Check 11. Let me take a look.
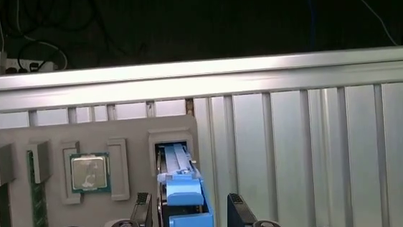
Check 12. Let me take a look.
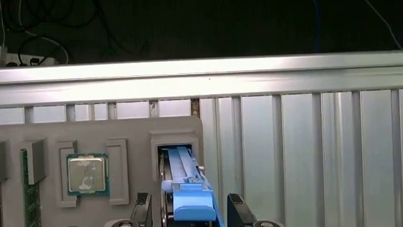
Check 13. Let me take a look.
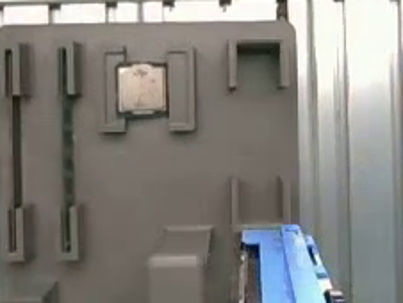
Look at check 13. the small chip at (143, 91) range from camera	47.7 centimeters.
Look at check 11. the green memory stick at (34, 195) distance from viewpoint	25.8 centimeters.
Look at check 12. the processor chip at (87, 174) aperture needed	3.6 centimeters.
